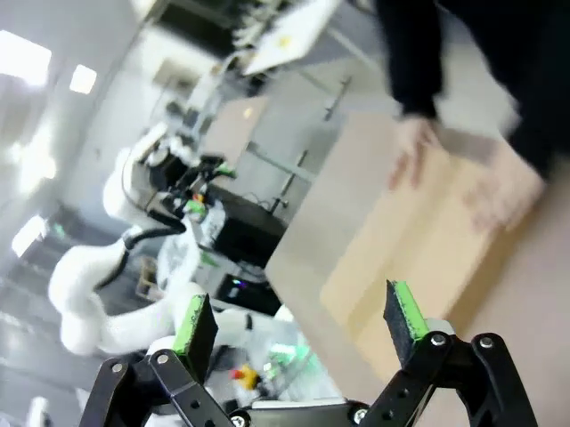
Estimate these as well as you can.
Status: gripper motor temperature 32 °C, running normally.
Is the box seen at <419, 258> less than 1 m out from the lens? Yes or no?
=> yes
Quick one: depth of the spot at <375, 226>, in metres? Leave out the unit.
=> 0.58
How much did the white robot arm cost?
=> I can't tell the robot arm's price from a photo.
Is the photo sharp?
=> No, much of it is blurry, though the gripper at the bottom is fairly clear.
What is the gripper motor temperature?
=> 32 °C
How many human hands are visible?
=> Two hands
